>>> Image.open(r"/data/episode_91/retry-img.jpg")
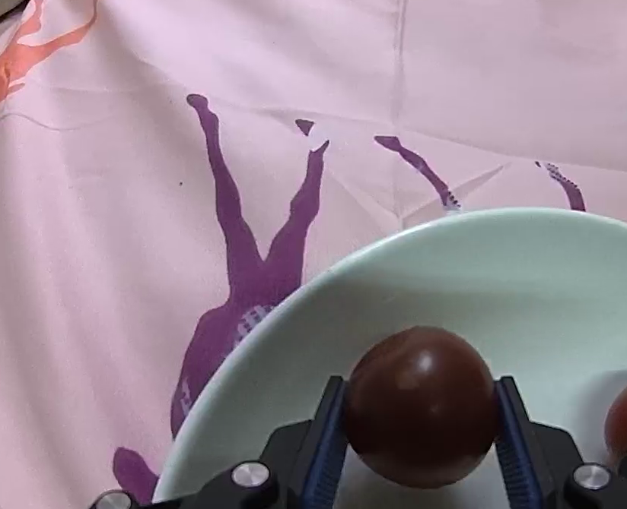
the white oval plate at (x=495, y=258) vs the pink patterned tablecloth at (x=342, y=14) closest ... The white oval plate.
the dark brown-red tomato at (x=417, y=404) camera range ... 9 centimeters.
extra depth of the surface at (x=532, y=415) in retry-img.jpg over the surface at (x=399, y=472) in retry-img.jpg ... 4 centimeters.
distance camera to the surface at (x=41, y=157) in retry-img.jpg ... 19 centimeters.
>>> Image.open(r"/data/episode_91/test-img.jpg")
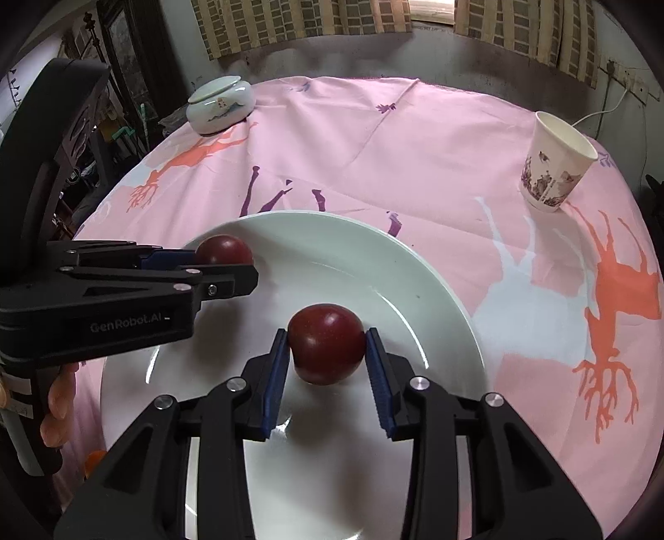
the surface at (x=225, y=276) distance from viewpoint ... 12 centimeters.
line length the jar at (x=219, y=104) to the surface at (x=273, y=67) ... 81 centimeters.
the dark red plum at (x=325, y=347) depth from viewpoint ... 11 centimeters.
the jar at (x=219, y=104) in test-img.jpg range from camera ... 34 centimeters.
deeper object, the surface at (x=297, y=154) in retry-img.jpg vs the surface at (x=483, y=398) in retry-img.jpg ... The surface at (x=297, y=154) in retry-img.jpg.
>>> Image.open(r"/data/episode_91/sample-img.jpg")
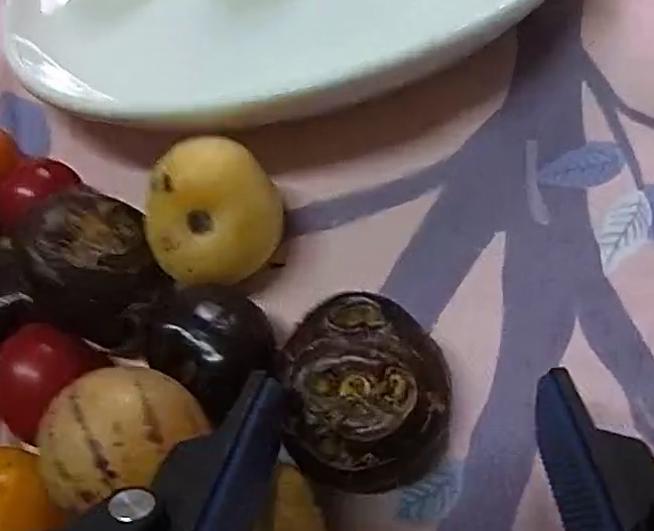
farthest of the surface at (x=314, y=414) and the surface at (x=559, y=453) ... The surface at (x=314, y=414).
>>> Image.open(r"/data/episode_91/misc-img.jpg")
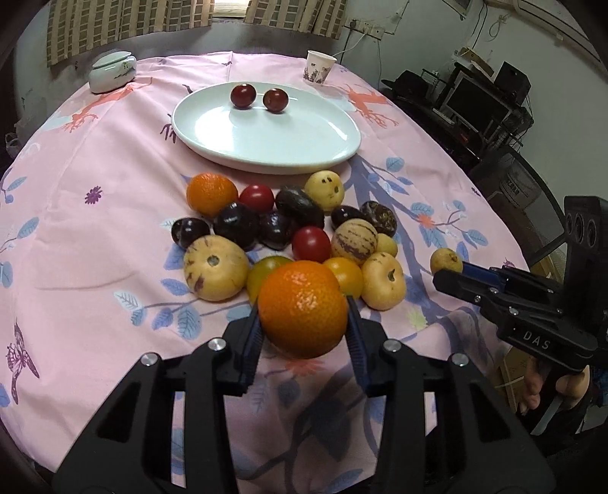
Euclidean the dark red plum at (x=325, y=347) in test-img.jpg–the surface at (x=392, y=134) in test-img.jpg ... 27 centimeters.
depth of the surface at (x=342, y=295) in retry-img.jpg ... 13 centimeters.
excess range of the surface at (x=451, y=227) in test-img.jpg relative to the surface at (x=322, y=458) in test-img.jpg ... 7 centimeters.
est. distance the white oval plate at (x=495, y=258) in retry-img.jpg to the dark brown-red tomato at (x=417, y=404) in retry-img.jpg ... 7 centimeters.
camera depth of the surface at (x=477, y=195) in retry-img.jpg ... 18 centimeters.
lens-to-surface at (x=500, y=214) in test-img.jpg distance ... 19 centimeters.
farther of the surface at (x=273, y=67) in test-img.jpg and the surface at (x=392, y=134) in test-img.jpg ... The surface at (x=273, y=67) in test-img.jpg.
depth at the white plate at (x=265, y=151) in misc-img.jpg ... 26 centimeters.
